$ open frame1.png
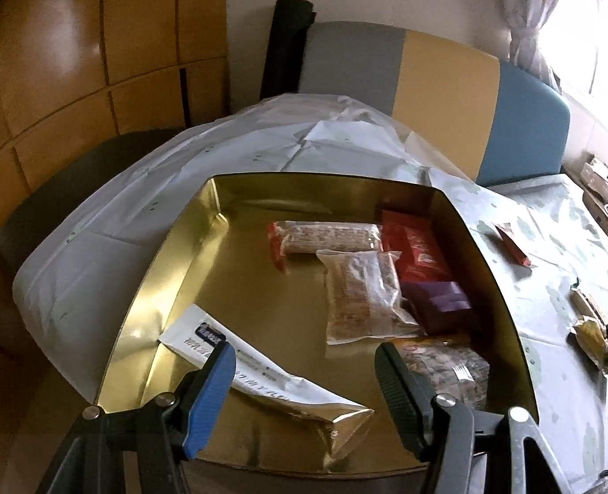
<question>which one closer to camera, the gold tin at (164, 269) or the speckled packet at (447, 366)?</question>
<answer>The speckled packet</answer>
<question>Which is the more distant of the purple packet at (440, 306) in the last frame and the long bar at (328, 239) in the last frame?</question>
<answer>The long bar</answer>
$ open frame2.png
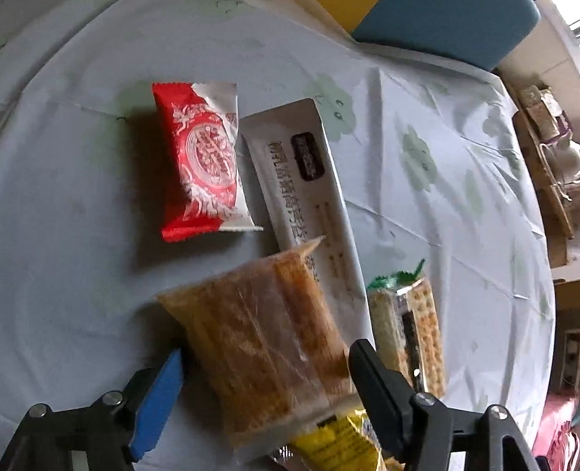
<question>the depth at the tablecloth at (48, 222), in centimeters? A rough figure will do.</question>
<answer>About 9 centimetres</answer>
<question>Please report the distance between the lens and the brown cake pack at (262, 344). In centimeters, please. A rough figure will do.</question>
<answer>About 10 centimetres</answer>
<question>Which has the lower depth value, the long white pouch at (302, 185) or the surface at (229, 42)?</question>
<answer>The long white pouch at (302, 185)</answer>
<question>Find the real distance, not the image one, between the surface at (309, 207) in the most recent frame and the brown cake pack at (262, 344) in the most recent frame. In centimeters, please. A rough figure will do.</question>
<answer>About 7 centimetres</answer>
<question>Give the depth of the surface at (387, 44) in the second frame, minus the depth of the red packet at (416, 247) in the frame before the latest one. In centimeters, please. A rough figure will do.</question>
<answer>32 centimetres</answer>
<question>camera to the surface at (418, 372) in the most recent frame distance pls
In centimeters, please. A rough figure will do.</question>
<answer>About 14 centimetres</answer>
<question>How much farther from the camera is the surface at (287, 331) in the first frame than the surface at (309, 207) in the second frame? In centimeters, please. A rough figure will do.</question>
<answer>7 centimetres</answer>
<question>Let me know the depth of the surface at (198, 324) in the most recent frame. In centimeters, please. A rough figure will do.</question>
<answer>About 10 centimetres</answer>
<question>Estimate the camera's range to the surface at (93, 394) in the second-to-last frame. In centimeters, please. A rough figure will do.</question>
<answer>About 15 centimetres</answer>
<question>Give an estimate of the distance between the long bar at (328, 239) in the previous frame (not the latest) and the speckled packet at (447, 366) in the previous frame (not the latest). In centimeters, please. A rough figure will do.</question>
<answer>About 15 centimetres</answer>
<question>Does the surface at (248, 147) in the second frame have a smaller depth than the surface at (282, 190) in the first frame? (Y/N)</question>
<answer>Y</answer>
